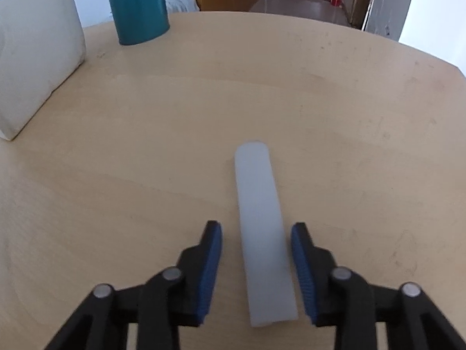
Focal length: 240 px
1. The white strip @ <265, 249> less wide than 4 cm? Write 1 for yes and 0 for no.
1
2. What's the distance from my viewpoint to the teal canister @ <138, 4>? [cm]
Roughly 24.4 cm from the viewpoint.
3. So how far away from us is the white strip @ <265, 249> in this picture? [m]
That's 0.122 m.
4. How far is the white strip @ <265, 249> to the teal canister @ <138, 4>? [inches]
Estimated: 13.3 in.
